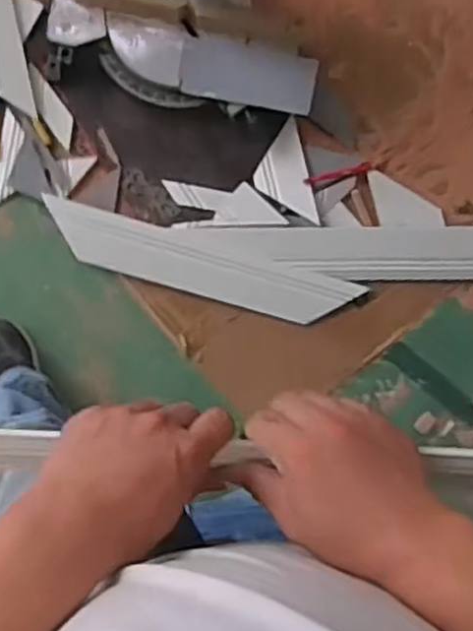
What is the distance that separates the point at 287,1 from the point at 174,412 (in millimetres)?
1125

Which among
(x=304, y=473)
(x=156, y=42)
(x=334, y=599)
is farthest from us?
(x=156, y=42)

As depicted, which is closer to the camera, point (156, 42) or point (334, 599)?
point (334, 599)

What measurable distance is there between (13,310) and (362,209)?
26.52 inches

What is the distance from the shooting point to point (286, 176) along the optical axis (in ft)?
4.450

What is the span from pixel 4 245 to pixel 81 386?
29.5 cm

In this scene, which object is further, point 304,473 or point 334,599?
point 304,473

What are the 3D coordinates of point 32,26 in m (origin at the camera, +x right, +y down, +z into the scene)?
(-0.372, -0.528, 1.312)

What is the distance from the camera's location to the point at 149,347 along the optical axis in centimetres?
136.7

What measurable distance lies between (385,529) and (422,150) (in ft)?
3.567

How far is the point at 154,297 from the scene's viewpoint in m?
1.358

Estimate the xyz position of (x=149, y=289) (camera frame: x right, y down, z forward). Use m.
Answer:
(-0.162, -0.048, 1.357)

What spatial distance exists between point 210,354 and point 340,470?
3.048 ft

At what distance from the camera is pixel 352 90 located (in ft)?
4.509

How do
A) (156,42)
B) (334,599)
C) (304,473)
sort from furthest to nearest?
(156,42)
(304,473)
(334,599)

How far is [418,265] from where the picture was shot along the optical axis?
1.378 m

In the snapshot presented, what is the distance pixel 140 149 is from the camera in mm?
1338

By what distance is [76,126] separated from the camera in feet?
4.365

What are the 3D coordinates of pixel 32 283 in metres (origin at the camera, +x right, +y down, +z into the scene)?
(-0.374, -0.060, 1.328)

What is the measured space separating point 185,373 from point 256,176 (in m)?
0.386

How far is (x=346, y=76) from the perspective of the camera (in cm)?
136.9

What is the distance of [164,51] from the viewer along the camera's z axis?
128.0 cm
